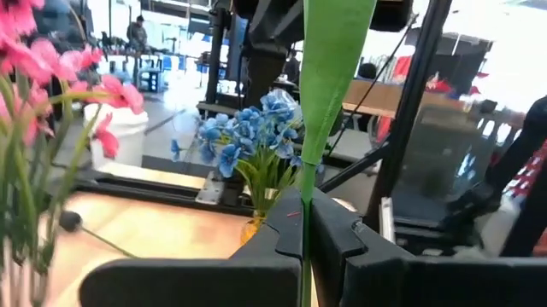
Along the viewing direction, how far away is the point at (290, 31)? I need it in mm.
Its depth is about 221 mm.
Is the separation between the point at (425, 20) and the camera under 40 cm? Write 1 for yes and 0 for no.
0
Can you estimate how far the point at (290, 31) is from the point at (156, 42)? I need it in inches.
Around 161.4 in, point to point.
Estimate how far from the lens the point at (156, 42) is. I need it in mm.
Roughly 3705 mm.
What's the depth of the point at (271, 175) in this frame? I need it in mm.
413 mm, roughly.
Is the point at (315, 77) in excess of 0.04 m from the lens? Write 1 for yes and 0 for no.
1
